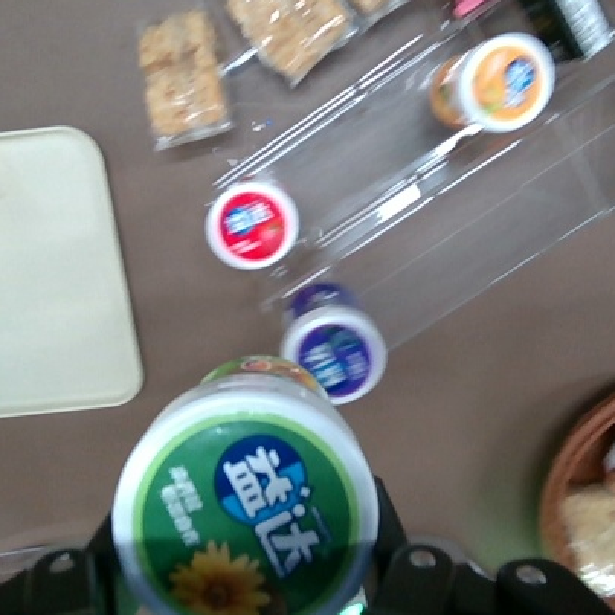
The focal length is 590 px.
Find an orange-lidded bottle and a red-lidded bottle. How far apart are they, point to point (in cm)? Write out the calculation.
Orange-lidded bottle: at (501, 84), depth ≈ 34.9 cm
Red-lidded bottle: at (252, 226), depth ≈ 36.9 cm
Gap in the image plane ≈ 17.1 cm
Depth gap = 36.9 − 34.9 = 2.0 cm
Distance = √(gap in the image plane² + depth gap²) = √(17.1² + 2.0²) = 17.2 cm
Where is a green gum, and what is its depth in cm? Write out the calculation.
Pixel: (246, 524)
Edge pixels: (136, 597), (353, 438)
Apparent size = √((353 − 136)² + (597 − 438)²) = 269 px
Actual size ≈ 5.4 cm
Distance from the camera = focal length × actual size / apparent size = 590 × 5.4 / 269 = 11.8 cm
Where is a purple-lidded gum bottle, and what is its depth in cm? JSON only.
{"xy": [331, 351], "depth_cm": 32.7}
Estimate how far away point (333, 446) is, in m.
0.120
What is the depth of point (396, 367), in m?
0.582
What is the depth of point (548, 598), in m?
0.093
